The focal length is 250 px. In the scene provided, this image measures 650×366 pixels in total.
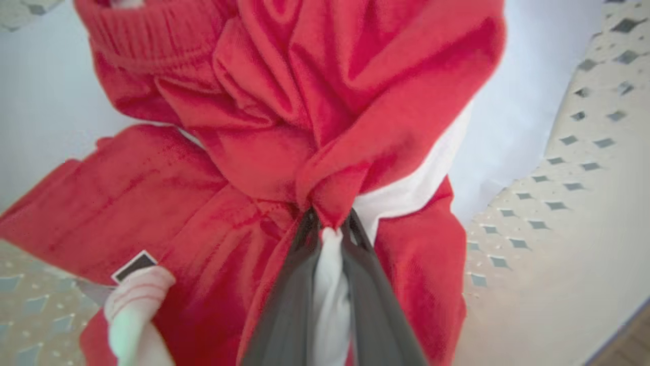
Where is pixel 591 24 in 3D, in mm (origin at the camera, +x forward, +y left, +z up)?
(220, -257, 163)

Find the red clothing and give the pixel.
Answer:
(284, 127)

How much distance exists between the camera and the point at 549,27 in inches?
8.34

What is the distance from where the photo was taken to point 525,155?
236 millimetres

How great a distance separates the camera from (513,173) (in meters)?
0.24

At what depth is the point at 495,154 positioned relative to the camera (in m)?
0.23

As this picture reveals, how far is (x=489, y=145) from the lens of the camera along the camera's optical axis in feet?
0.76

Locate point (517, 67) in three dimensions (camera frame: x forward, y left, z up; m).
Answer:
(0.215, -0.172, 0.113)

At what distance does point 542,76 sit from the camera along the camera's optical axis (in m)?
0.22

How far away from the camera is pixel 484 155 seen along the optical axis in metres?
0.23

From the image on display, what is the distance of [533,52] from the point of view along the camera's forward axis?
214 millimetres
